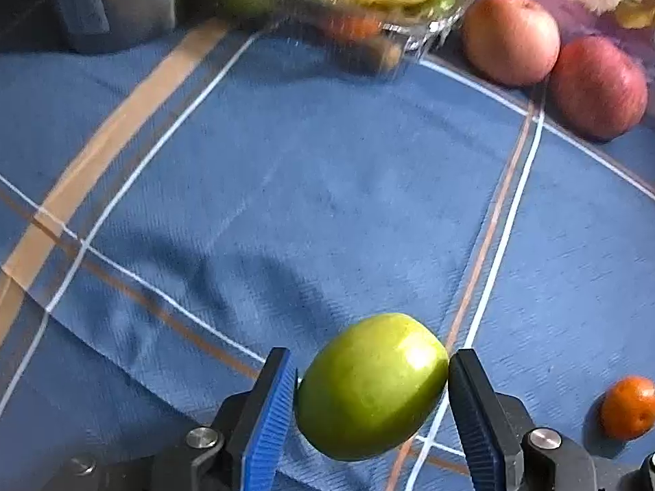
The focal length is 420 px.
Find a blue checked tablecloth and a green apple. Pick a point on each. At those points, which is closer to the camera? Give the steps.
Blue checked tablecloth: pixel (237, 190), depth ≈ 21.5 cm
Green apple: pixel (372, 387), depth ≈ 10.9 cm
Compare the depths: 10.9 < 21.5
Answer: green apple
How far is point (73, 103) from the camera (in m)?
0.217
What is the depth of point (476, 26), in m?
0.258
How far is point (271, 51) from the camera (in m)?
0.257
